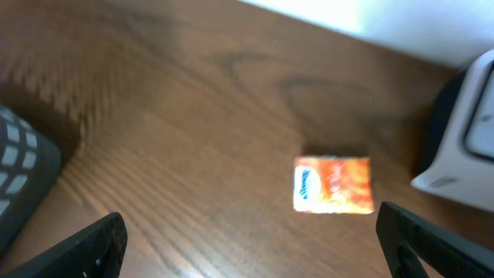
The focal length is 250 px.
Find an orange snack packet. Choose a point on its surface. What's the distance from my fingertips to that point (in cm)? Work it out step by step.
Where the fingertips would meet: pixel (244, 230), depth ≈ 9.5 cm
Orange snack packet: pixel (332, 182), depth ≈ 25.2 cm
Forward = object depth - fingertip depth = 25.2 - 9.5 = 15.7 cm
Right of the fingertips ≈ 8.8 cm
Down from the fingertips ≈ 1.0 cm
Total distance = √(forward² + right² + down²) = √(15.7² + 8.8² + 1.0²) = 18.0 cm
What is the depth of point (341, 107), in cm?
29.3
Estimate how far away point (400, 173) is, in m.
0.263
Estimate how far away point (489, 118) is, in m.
0.189
